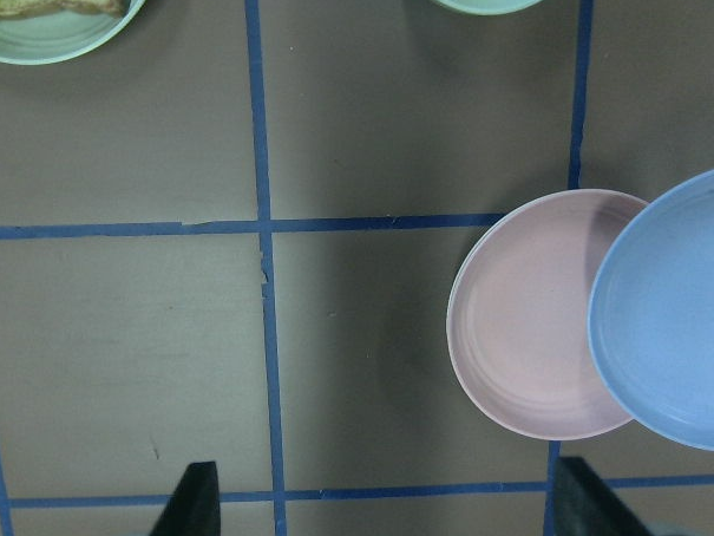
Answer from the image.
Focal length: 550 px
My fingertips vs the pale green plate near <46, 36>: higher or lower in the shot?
lower
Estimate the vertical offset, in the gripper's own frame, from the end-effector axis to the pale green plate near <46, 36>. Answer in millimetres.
up: 200 mm
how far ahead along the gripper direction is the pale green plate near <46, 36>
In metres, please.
0.250 m
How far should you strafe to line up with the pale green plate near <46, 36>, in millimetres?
left: 223 mm
